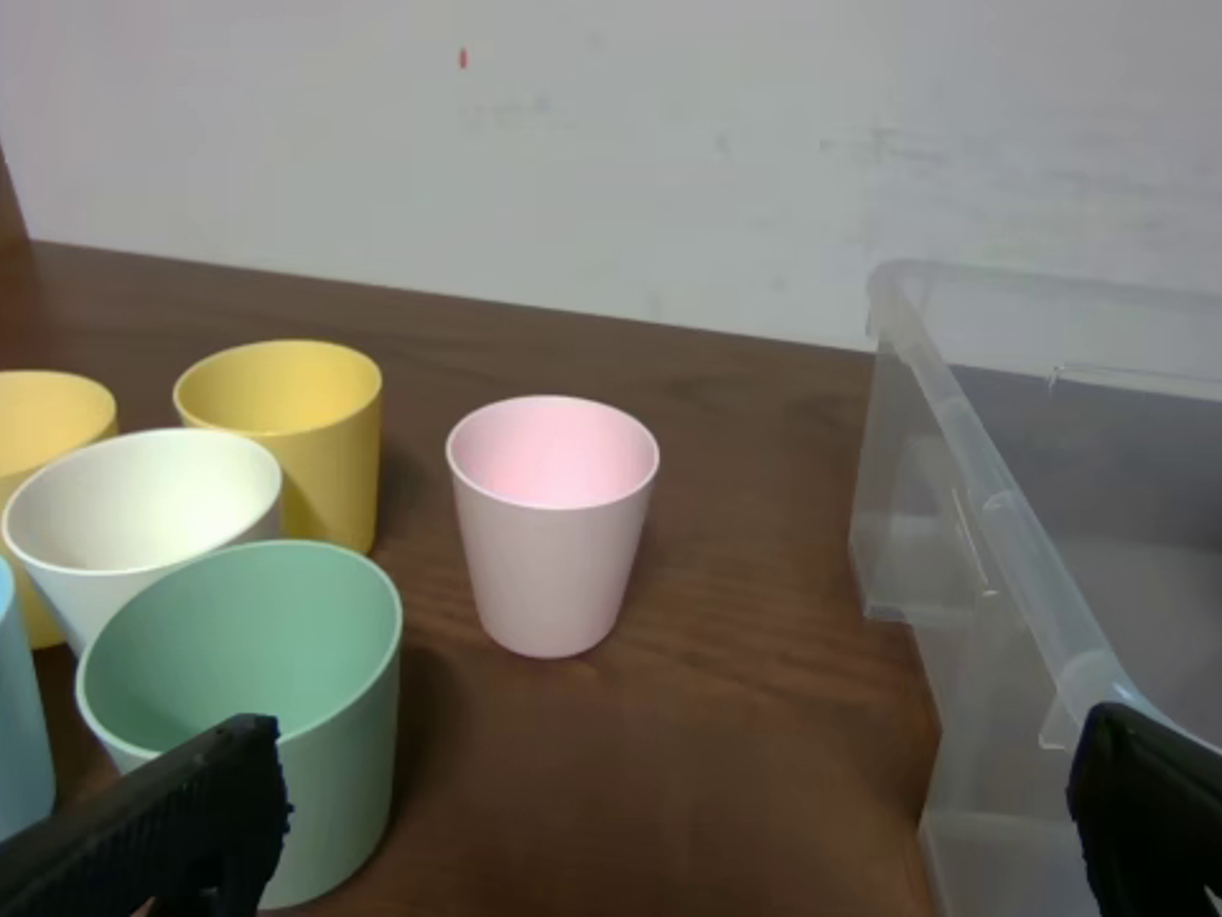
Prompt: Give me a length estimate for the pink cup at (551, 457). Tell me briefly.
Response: Roughly 103 mm at its longest.

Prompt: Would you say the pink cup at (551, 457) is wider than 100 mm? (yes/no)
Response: No

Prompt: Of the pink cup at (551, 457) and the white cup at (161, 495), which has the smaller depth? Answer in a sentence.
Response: It's the white cup.

